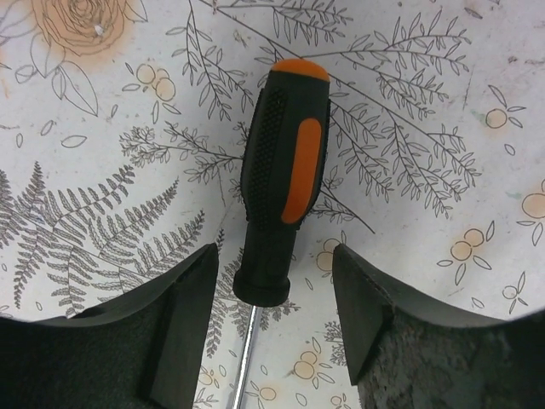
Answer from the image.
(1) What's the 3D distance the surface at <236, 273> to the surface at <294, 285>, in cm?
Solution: 3 cm
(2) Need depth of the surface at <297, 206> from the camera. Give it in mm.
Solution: 122 mm
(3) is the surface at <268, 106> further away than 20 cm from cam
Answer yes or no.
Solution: no
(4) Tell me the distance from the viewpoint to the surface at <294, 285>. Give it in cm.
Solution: 16 cm
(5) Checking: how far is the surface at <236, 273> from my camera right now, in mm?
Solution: 146 mm
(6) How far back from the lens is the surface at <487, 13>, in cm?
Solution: 13 cm
